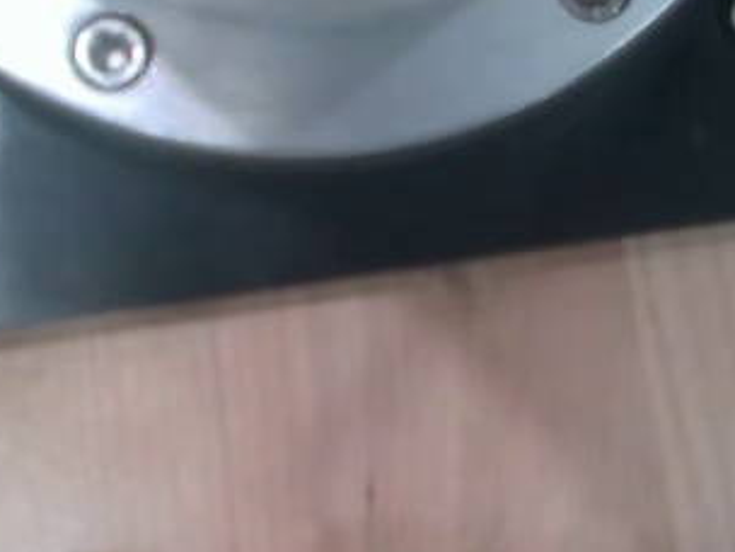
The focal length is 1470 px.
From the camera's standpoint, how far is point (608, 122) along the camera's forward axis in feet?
0.533

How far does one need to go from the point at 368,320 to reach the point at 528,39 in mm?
43

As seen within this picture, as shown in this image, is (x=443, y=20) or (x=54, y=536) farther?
(x=54, y=536)

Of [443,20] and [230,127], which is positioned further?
[230,127]

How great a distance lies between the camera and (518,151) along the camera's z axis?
16.0 cm

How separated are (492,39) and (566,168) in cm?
2.0

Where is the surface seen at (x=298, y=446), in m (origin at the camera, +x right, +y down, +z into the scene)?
(-0.008, 0.020, 0.176)

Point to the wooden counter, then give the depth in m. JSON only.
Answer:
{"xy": [453, 487], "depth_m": 0.175}

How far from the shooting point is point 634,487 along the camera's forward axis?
175mm

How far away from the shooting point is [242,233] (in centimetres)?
16.2

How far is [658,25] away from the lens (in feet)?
0.530

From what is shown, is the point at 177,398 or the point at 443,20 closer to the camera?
the point at 443,20

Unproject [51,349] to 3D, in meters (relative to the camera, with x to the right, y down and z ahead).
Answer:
(-0.037, 0.009, 0.177)

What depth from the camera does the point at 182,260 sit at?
171 mm

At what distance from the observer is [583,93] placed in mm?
162

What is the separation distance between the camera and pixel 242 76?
149 millimetres

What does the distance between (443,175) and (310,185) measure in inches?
0.57
